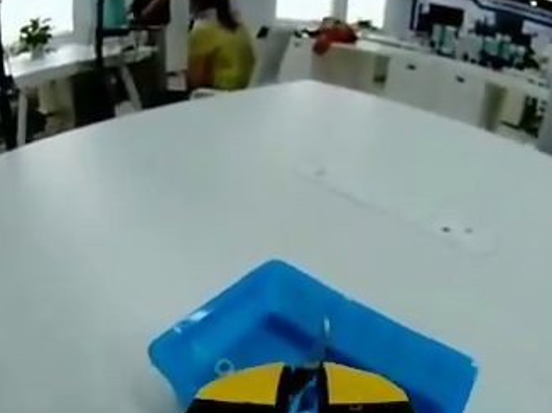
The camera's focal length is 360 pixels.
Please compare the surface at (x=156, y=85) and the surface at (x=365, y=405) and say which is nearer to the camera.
The surface at (x=365, y=405)

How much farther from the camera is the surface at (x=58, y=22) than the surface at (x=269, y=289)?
Around 282 cm

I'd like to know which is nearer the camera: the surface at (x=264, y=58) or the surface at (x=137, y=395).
The surface at (x=137, y=395)

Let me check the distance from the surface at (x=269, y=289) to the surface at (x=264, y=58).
Around 170 cm

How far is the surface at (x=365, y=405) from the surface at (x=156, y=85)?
Around 253 cm

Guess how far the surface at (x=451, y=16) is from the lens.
Around 416 cm

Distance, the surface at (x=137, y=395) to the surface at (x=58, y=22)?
Around 432 cm

